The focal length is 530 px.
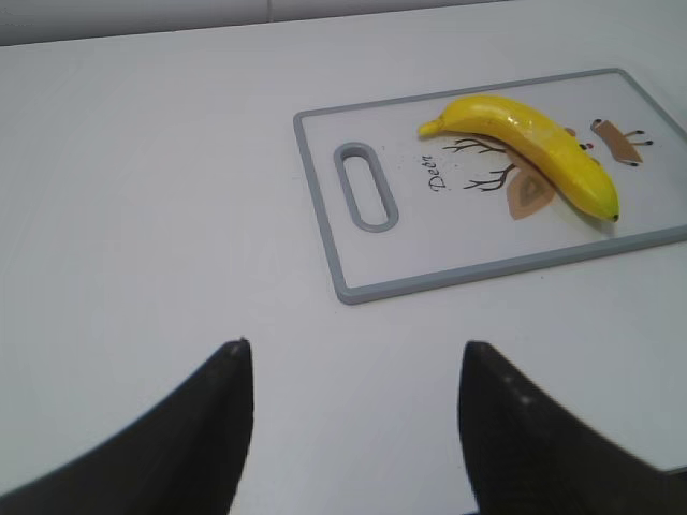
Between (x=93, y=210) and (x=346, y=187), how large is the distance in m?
0.217

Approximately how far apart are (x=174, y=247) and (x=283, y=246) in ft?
0.290

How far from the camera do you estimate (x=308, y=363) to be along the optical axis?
365 mm

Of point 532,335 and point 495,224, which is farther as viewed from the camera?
point 495,224

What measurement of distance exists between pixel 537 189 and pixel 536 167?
0.088ft

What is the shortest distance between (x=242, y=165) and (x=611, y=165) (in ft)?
1.100

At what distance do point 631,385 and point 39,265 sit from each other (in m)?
0.443

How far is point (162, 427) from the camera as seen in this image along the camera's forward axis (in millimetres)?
81

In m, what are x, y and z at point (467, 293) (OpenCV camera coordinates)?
(0.092, 0.039, 0.402)

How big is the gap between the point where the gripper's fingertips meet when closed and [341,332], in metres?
0.262

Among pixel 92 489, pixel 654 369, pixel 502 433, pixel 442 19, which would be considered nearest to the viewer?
pixel 92 489

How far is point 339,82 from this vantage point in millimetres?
568

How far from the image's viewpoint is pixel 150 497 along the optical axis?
63 millimetres

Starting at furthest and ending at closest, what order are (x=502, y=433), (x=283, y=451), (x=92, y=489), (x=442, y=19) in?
1. (x=442, y=19)
2. (x=283, y=451)
3. (x=502, y=433)
4. (x=92, y=489)

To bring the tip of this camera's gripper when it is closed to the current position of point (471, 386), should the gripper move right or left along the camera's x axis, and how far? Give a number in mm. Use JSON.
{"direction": "right", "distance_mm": 24}

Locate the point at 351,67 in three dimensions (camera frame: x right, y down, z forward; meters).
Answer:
(0.006, -0.194, 0.586)

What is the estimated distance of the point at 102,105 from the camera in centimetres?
54.4

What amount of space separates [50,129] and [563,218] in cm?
48.5

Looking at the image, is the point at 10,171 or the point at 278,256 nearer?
the point at 278,256

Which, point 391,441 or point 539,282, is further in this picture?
point 539,282

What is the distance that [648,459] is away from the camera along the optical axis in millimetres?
326

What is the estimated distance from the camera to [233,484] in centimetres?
10.5

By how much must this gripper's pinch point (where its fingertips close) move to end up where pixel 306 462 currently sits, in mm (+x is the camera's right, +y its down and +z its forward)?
(-27, 103, 204)

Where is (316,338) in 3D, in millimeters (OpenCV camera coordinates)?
(-22, 69, 377)

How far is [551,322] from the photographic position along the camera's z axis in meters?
0.385

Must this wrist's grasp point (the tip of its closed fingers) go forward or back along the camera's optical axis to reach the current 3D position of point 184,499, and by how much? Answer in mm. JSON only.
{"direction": "back", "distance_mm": 45}

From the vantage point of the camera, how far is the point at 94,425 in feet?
1.110
